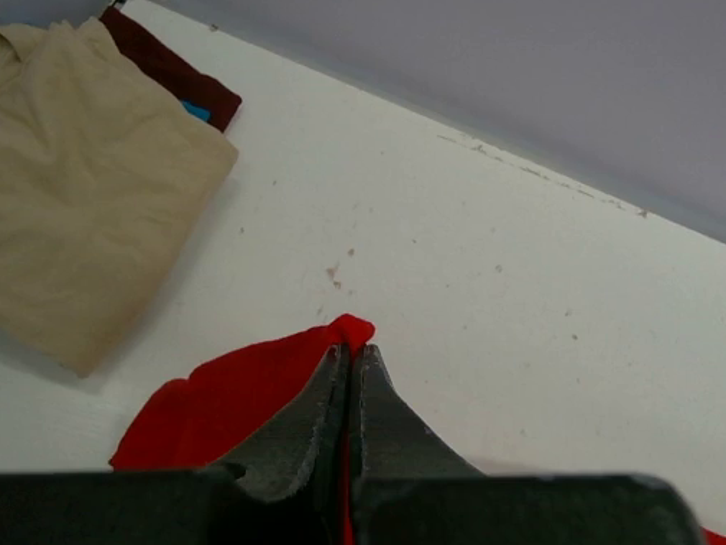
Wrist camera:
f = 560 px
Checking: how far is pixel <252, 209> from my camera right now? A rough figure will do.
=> around 55 centimetres
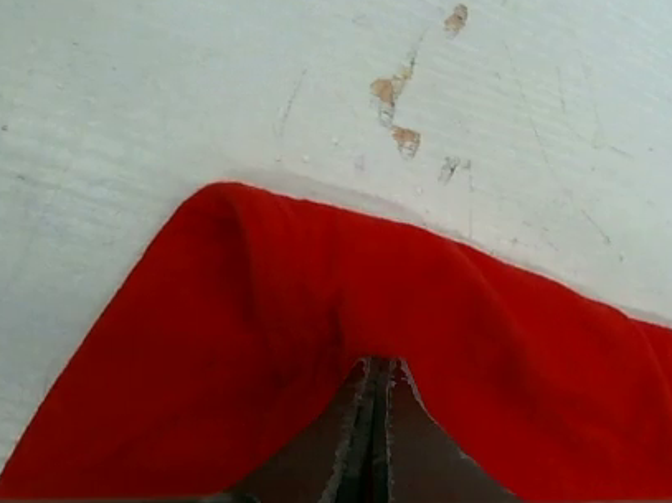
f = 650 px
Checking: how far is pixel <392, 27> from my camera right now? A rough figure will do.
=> around 18 centimetres
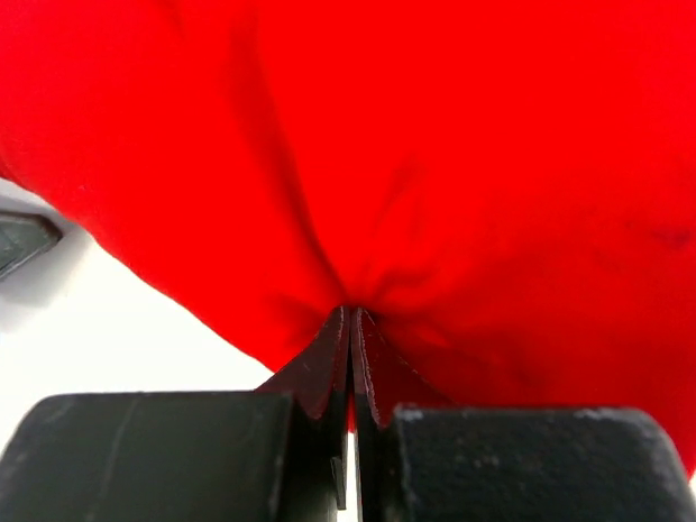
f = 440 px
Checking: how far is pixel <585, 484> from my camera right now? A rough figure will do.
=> around 3 centimetres
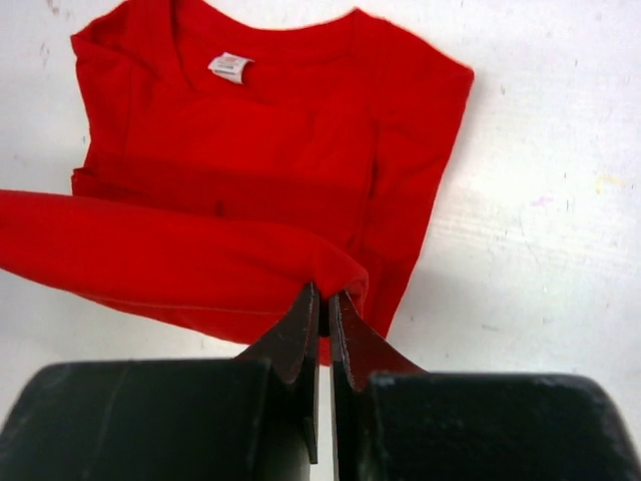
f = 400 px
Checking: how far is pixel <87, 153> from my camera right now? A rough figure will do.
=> around 32 centimetres
